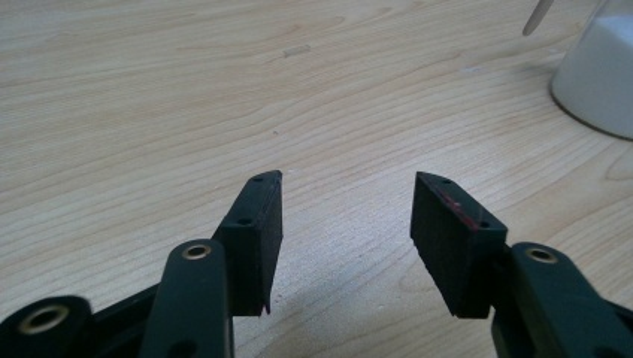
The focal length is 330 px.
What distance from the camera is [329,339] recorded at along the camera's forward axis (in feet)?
0.371

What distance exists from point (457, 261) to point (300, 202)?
0.288ft

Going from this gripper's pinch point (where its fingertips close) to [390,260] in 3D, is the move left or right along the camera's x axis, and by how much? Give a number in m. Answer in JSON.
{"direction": "right", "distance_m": 0.021}

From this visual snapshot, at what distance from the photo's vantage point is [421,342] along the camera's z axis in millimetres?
113

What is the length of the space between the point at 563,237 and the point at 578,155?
6.1 centimetres

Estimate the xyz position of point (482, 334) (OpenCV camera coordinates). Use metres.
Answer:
(0.059, 0.055, 0.114)

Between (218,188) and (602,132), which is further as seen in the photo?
(602,132)

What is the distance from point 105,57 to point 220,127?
12.4 centimetres

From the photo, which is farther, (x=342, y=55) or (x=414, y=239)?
(x=342, y=55)

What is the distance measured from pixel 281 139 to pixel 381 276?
9.2 cm

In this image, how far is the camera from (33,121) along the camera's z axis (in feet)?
0.610

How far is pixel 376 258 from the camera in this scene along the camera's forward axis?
0.134 m

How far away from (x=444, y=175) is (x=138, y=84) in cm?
19.8

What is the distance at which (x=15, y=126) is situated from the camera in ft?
0.601

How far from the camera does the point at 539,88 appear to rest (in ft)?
0.709

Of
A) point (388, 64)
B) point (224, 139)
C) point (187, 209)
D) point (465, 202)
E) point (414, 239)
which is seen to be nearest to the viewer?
point (465, 202)

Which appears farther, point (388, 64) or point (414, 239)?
point (388, 64)

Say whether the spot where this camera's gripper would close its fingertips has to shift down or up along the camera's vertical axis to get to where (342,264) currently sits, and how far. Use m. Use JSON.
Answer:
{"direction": "down", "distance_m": 0.027}

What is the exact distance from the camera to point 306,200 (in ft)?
0.500

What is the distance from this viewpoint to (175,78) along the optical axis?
8.55 inches

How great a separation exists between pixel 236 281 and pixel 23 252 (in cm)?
11.9

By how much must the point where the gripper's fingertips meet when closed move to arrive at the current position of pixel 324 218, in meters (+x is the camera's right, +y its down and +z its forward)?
(-0.006, 0.010, 0.032)

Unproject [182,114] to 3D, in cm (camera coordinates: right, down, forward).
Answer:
(-8.0, -3.9, 19.2)

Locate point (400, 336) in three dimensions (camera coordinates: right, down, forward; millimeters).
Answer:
(30, 55, 114)

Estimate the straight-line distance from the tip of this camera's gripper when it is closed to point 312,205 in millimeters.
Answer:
39

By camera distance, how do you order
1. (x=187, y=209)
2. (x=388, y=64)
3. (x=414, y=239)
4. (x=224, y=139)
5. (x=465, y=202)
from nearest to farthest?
1. (x=465, y=202)
2. (x=414, y=239)
3. (x=187, y=209)
4. (x=224, y=139)
5. (x=388, y=64)

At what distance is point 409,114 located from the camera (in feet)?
0.643
